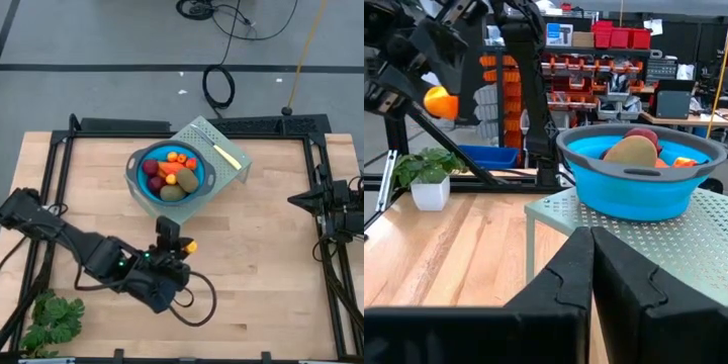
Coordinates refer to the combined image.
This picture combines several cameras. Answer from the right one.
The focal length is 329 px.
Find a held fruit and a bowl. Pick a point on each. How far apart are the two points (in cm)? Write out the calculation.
Held fruit: at (440, 101), depth ~ 32.5 cm
Bowl: at (646, 182), depth ~ 31.8 cm
Gap in the image plane ~ 21.8 cm
Depth gap = 32.5 - 31.8 = 0.7 cm
Straight-line distance = sqrt(gap in the image plane**2 + depth gap**2) = sqrt(21.8**2 + 0.7**2) = 21.8 cm
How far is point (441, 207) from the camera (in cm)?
72.3
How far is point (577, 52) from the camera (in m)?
2.298
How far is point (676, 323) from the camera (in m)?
0.045
